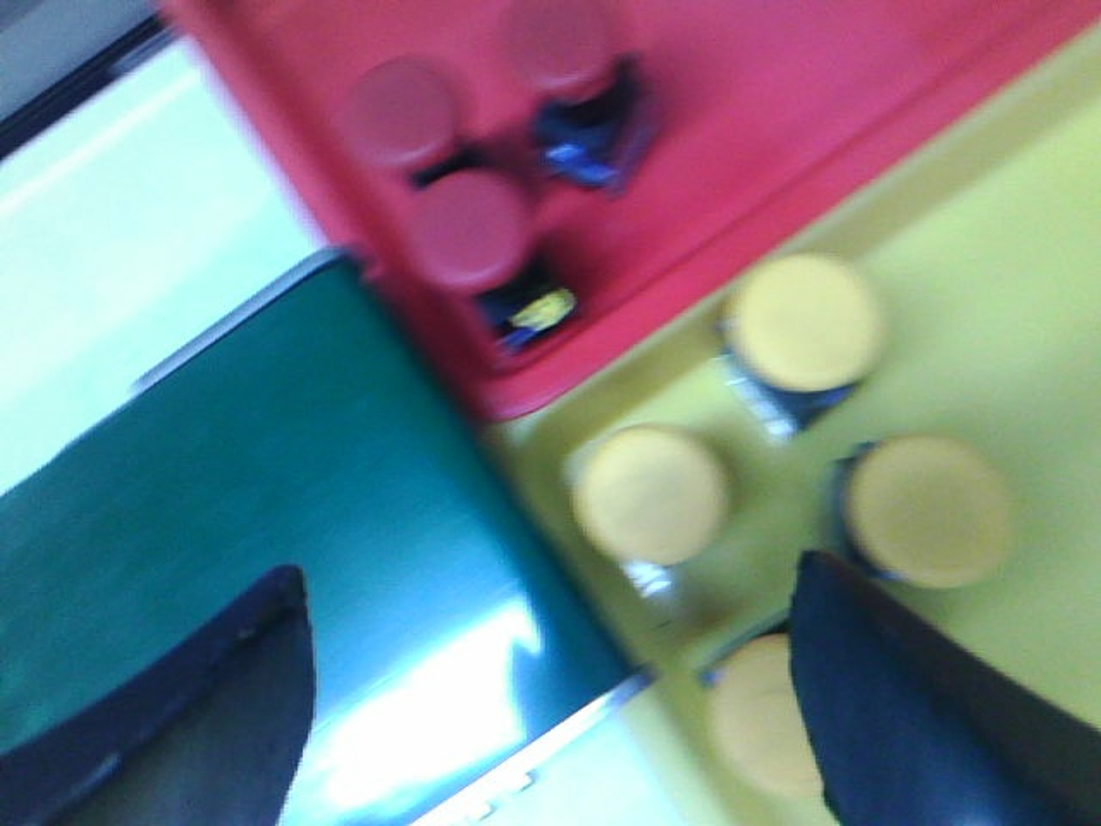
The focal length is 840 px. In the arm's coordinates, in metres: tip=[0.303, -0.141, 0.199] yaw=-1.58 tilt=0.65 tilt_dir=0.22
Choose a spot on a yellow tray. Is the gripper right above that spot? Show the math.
Yellow tray: at (976, 240)
Where the gripper would land: (657, 625)
Offset right in the picture ≈ 0.117 m
Offset up in the picture ≈ 0.127 m
Picture right, in the arm's axes = (cos(yaw), sin(yaw)) = (cos(-1.58), sin(-1.58)) = (-0.009, -1.000)
Picture up, in the arm's axes = (-sin(yaw), cos(yaw)) = (1.000, -0.009)
Move = offset right × picture right + offset up × picture up = 0.117 × (-0.009, -1.000) + 0.127 × (1.000, -0.009) = (0.126, -0.118) m
Goal = tip + move = (0.303, -0.141) + (0.126, -0.118) = (0.429, -0.259) m
Distance to move = √(0.126² + (-0.118)²) = 0.173 m
Lined up (within 0.02 m)? 0.173 ≥ 0.02, so no
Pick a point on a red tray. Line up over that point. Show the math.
Red tray: at (793, 98)
Where the gripper would land: (657, 625)
Offset right in the picture ≈ 0.061 m
Offset up in the picture ≈ 0.188 m
Picture right, in the arm's axes = (cos(yaw), sin(yaw)) = (cos(-1.58), sin(-1.58)) = (-0.009, -1.000)
Picture up, in the arm's axes = (-sin(yaw), cos(yaw)) = (1.000, -0.009)
Move = offset right × picture right + offset up × picture up = 0.061 × (-0.009, -1.000) + 0.188 × (1.000, -0.009) = (0.187, -0.063) m
Goal = tip + move = (0.303, -0.141) + (0.187, -0.063) = (0.490, -0.204) m
Distance to move = √(0.187² + (-0.063)²) = 0.197 m
Lined up before the move (within 0.02 m)? 0.197 ≥ 0.02, so no
